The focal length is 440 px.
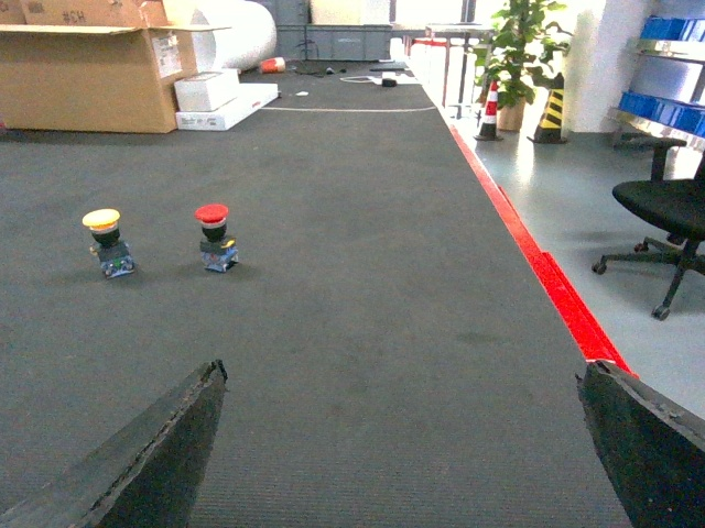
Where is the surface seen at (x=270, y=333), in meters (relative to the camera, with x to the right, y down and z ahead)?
(-0.092, 0.062, 0.451)

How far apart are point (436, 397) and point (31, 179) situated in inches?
35.61

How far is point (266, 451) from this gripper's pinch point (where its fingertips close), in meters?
0.272

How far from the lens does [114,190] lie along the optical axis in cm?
81.0

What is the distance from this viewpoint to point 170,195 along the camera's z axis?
79.6 centimetres

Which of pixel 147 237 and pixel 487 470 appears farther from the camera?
pixel 147 237

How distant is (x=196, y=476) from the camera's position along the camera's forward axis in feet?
0.291

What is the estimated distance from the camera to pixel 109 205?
74.9cm

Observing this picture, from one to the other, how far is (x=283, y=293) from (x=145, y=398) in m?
0.189

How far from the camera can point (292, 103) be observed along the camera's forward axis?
5.066ft

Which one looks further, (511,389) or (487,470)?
(511,389)

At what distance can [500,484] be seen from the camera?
1.033 feet

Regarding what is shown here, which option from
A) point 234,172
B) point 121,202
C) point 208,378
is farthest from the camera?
point 234,172

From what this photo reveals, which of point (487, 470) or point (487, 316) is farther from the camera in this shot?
point (487, 316)

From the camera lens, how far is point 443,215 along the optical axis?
0.733 m

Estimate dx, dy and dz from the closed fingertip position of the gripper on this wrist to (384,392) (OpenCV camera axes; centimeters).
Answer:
(1.1, 8.1, 28.4)

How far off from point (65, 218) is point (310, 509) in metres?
0.642

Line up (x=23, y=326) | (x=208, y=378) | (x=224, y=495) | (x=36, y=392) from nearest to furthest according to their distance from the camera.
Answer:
(x=208, y=378), (x=224, y=495), (x=36, y=392), (x=23, y=326)

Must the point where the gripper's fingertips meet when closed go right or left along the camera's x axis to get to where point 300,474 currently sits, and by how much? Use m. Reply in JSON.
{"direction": "left", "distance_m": 0.053}

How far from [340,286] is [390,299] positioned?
6.4cm

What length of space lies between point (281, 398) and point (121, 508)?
0.324 metres

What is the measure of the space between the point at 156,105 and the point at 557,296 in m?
1.064

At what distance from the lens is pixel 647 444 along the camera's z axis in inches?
3.11

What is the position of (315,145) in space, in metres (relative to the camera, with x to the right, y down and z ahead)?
(-0.112, -0.311, 1.081)

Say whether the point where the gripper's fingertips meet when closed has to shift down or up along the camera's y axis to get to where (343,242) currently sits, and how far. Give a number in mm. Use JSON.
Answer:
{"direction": "up", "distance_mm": 67}

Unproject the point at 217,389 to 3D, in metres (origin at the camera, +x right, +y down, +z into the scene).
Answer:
(-0.032, 0.026, 0.098)

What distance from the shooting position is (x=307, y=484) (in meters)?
0.315
